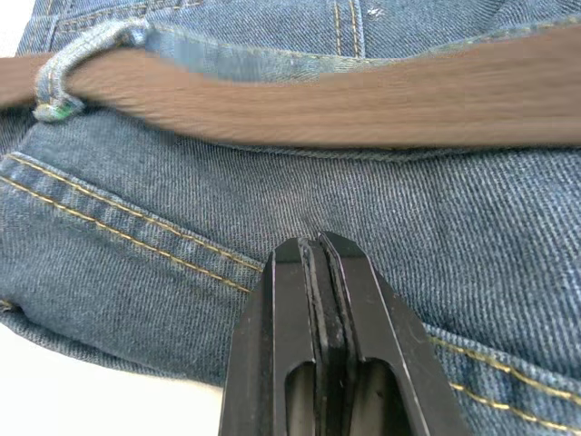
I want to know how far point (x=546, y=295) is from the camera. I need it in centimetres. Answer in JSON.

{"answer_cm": 7}

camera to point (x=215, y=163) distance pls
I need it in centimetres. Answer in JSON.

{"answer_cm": 11}

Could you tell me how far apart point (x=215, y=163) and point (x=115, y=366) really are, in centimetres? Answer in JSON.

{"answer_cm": 7}

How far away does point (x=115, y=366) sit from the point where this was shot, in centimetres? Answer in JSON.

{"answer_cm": 11}

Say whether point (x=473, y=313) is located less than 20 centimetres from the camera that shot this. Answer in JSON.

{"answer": true}

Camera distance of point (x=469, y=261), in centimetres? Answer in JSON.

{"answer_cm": 8}

